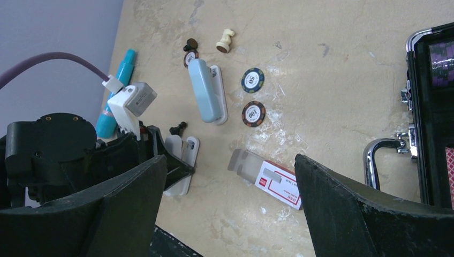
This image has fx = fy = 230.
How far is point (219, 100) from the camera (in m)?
0.380
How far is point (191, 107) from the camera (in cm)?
44.0
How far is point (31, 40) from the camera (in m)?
0.592
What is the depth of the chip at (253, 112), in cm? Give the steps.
Real span ≈ 3.9 cm
Opposite edges: (249, 126), (257, 101)
Span in pixels = √((257 − 249)² + (126 − 101)²) = 26 px
Depth = focal length × real span / span in pixels = 230 × 3.9 / 26 = 34.5 cm
